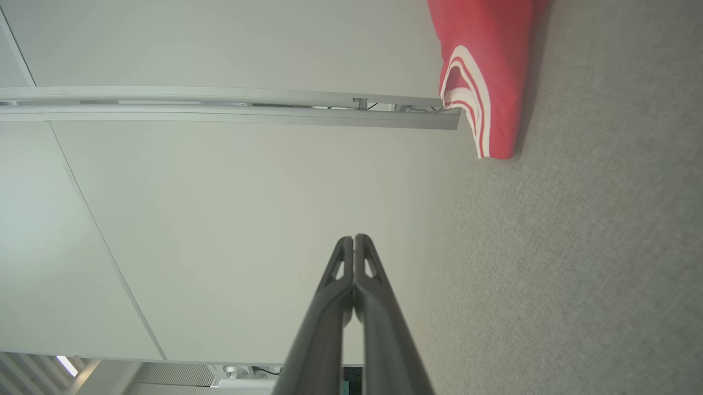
- Find the real distance, not the image one, between the point at 633,15 and the point at 580,331.
- My estimate is 173 mm.
- Give me the range from the camera to the point at 613,289.
- I'd estimate 136 mm.
- What depth would a depth sensor at the camera report for the point at 651,315?
- Looks like 116 mm.
- How big is the depth gap between the point at 582,279 and the point at 633,15?
- 29 mm, approximately.
- Can you estimate how far the point at 565,215 is from the point at 582,279?
- Close to 40 mm.
- Determine whether the point at 580,331 is located at a distance greater than 90 mm from the camera. Yes or no?
- Yes.
- Which one is farther, camera-wise: the point at 565,215 or the point at 650,238?
- Looks like the point at 565,215.
